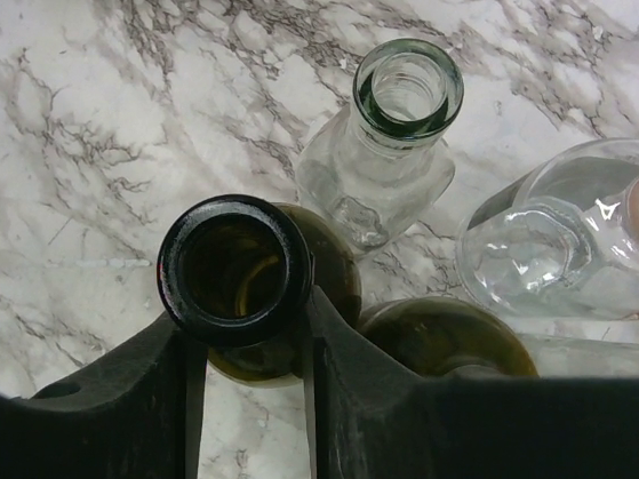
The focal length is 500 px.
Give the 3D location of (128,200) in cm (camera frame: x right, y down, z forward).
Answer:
(-15.5, -3.1, 39.0)

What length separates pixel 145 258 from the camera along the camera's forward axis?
0.38 m

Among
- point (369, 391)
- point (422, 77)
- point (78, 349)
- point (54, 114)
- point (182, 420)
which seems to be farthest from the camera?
point (54, 114)

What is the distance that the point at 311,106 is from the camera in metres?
0.40

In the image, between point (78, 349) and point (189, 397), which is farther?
point (78, 349)

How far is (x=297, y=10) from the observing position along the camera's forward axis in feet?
1.36

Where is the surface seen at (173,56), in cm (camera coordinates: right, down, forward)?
(-12.4, -15.5, 40.8)

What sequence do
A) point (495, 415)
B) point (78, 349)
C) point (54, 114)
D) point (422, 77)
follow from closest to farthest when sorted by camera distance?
point (495, 415)
point (422, 77)
point (78, 349)
point (54, 114)

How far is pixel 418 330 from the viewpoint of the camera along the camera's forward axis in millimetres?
192

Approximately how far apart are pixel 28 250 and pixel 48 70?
0.516 feet

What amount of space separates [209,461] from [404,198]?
27.3cm

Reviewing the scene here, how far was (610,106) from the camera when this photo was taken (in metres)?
0.41

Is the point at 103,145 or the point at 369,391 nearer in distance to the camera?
the point at 369,391

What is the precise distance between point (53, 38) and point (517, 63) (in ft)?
1.29

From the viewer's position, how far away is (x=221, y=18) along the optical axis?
0.41 metres

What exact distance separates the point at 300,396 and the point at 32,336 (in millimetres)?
216

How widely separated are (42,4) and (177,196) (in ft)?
0.72

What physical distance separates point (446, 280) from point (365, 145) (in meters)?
0.26

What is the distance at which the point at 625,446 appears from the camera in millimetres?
34

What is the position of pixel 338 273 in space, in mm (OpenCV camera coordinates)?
(7, 13, 187)

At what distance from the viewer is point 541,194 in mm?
264

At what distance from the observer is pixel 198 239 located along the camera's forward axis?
0.10 metres

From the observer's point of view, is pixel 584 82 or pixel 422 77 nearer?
pixel 422 77
